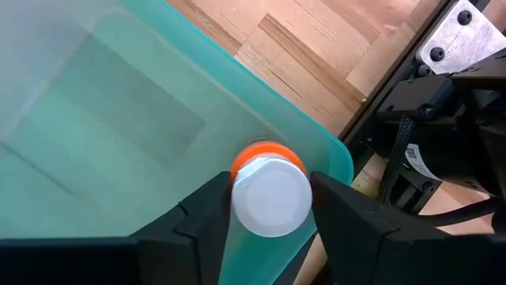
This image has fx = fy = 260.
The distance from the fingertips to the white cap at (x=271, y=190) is 2.0 cm.
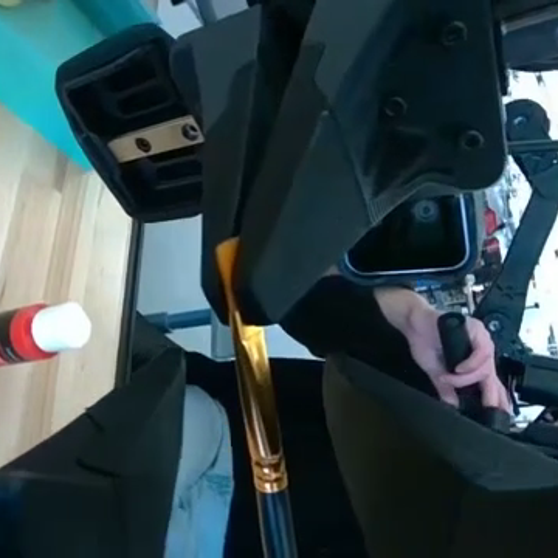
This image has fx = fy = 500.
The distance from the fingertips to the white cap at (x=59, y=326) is 19.9 cm.
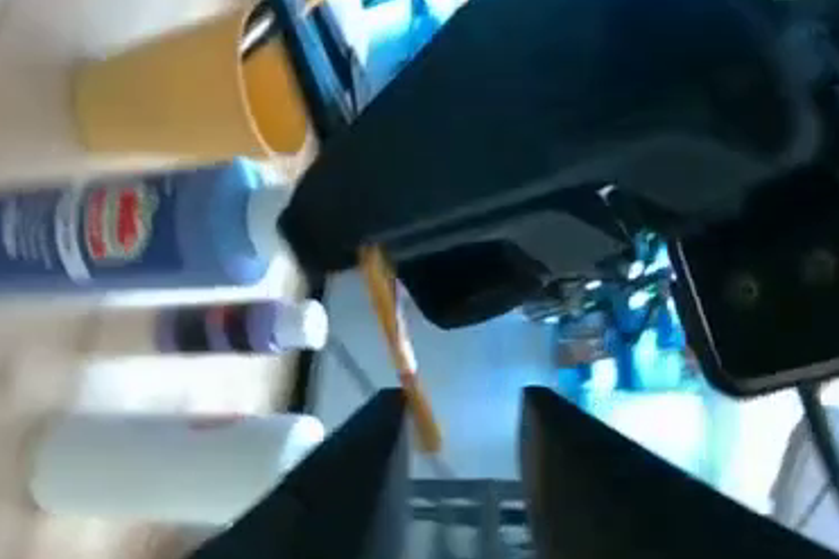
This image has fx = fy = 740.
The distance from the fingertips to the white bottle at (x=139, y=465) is 25.7 cm.
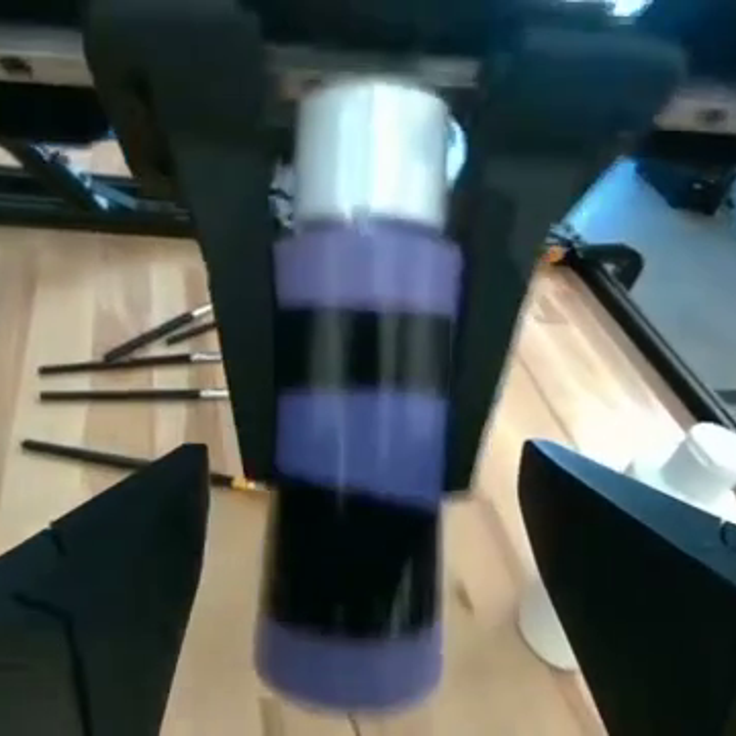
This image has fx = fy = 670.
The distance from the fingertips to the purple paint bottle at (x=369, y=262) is 3.5 cm.
